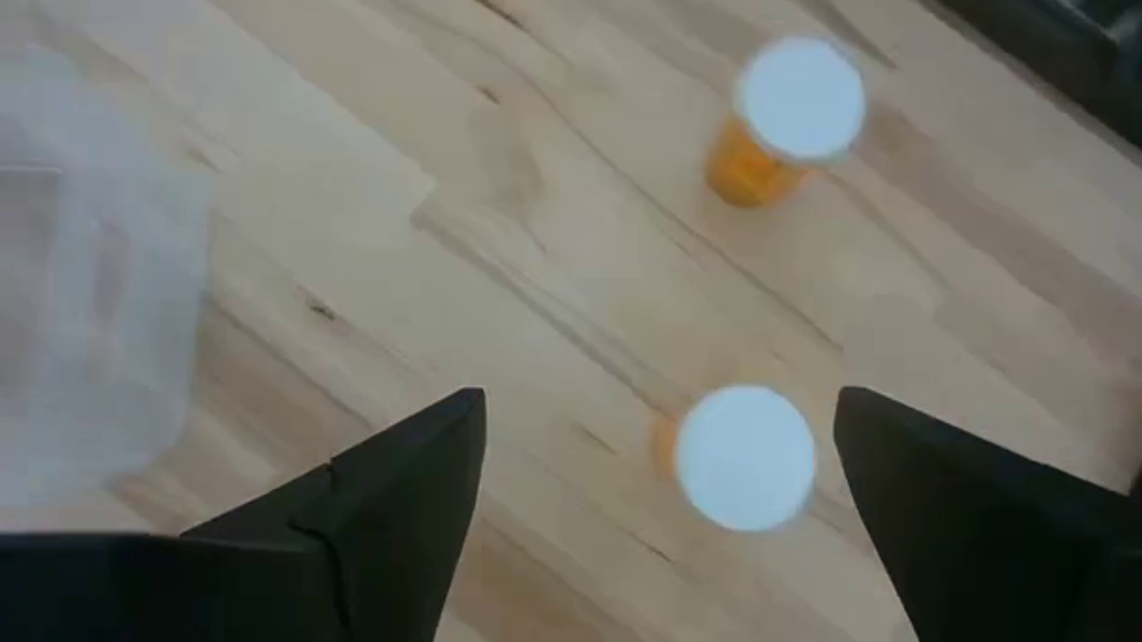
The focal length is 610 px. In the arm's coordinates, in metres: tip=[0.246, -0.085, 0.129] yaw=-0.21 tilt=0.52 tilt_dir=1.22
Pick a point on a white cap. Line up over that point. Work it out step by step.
White cap: at (742, 450)
Spot straight below the gripper: (602, 403)
Error right in the image ~ 0.040 m
Error up in the image ~ -0.014 m
Image right, in the arm's axes = (cos(yaw), sin(yaw)) = (cos(-0.21), sin(-0.21)) = (0.978, -0.208)
Image up, in the arm's axes = (-sin(yaw), cos(yaw)) = (0.208, 0.978)
Move = error right * image right + error up * image up = 0.040 * (0.978, -0.208) + (-0.014) * (0.208, 0.978) = (0.036, -0.022) m
New position = tip + move = (0.246, -0.085) + (0.036, -0.022) = (0.282, -0.107) m
Distance to move = sqrt(0.036**2 + (-0.022)**2) = 0.042 m
Lined up before the move (within 0.02 m)? 0.042 >= 0.02, so no
